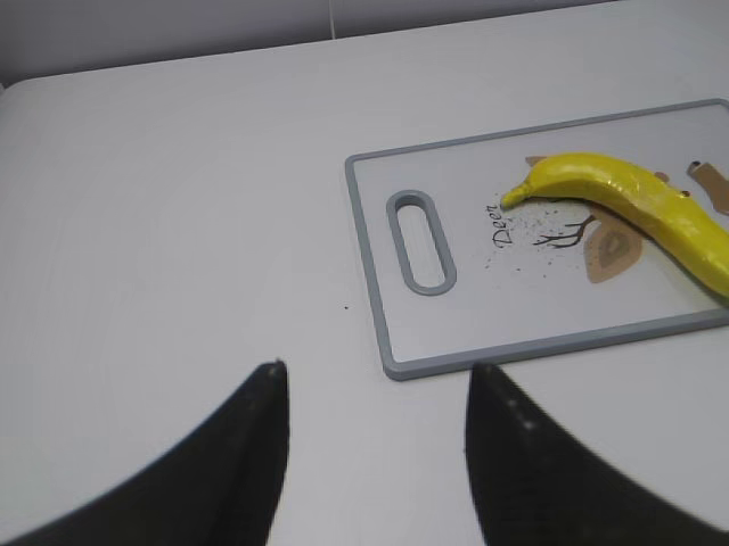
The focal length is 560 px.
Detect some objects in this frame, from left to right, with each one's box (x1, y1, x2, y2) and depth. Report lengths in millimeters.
- white cutting board: [346, 100, 729, 380]; 403 mm
- yellow banana: [501, 152, 729, 297]; 406 mm

